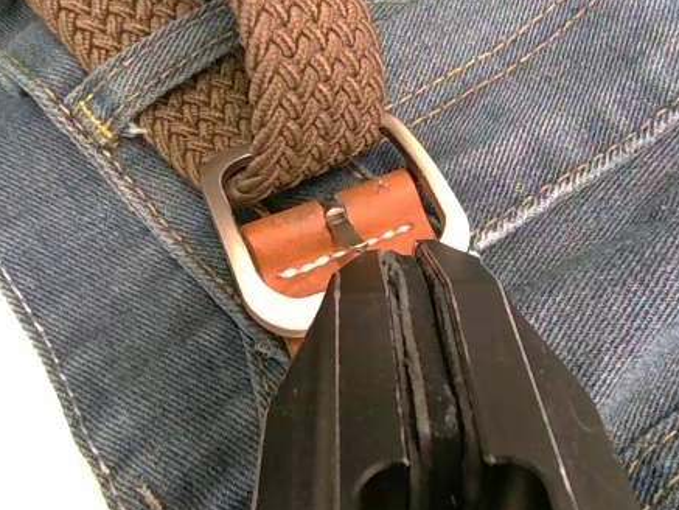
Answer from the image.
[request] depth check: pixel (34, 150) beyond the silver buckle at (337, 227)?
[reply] yes
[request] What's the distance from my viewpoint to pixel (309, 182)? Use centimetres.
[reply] about 12.4 centimetres
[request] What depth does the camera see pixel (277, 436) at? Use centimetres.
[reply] about 6.2 centimetres
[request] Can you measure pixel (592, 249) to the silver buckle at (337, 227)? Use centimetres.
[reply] about 4.7 centimetres
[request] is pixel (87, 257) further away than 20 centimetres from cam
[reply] no
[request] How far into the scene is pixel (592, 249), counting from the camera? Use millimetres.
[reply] about 112 millimetres
